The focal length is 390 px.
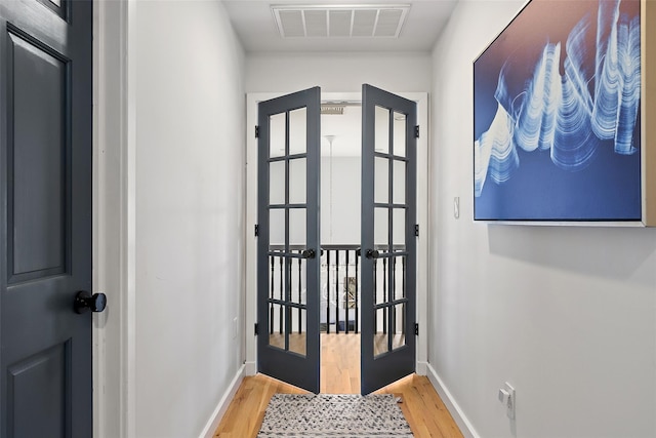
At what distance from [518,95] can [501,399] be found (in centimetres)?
122

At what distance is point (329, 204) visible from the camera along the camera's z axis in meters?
8.13

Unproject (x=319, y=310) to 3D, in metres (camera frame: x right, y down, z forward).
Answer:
(-0.06, 0.64, 2.68)

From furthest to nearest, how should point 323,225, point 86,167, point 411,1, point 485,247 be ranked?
point 323,225 → point 411,1 → point 485,247 → point 86,167

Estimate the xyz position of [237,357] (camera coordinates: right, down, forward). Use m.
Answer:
(-0.64, 0.98, 2.73)

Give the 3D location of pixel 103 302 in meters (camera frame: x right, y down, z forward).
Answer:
(-0.67, 0.25, 1.15)

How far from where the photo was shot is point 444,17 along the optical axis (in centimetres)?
252

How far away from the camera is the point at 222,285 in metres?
2.37

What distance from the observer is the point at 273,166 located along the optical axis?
9.51 feet

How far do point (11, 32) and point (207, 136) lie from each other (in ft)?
4.00

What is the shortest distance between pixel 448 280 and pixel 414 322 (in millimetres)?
616

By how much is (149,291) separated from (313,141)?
1.62 m

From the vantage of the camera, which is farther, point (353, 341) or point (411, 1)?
point (353, 341)

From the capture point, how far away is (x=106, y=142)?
118cm

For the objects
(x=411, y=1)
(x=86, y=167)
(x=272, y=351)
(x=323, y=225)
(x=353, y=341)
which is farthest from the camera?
(x=323, y=225)

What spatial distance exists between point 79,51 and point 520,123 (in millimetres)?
1430

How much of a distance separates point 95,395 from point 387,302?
6.69ft

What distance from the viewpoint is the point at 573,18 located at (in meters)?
1.08

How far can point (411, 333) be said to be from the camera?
296 centimetres

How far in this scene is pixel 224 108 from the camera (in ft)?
7.95

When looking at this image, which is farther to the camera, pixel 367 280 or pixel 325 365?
pixel 325 365

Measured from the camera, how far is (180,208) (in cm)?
169
